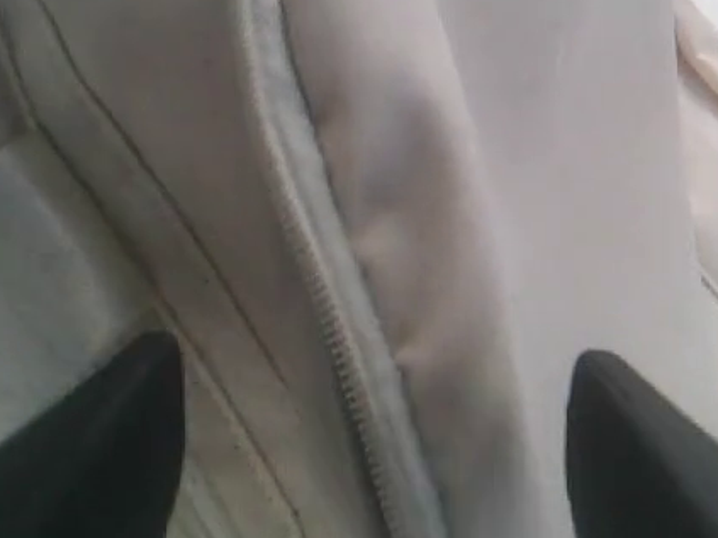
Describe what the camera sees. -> A close view of pale greyish fabric fills most of the frame, with folds, stitched seams and a zipper running from the top down to the bottom. Two dark, blurry gripper fingers show at the lower left and lower right. A smooth, plain pale area lies to the right, with more light-coloured material at the far right edge.
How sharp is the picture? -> Rather soft and slightly blurry.
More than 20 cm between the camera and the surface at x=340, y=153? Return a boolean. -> False
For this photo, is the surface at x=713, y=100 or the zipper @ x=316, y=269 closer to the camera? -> The zipper @ x=316, y=269
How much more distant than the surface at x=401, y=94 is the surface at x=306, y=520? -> 3.7 cm
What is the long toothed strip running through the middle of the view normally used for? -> It is normally used to fasten two edges of fabric together and open them again.
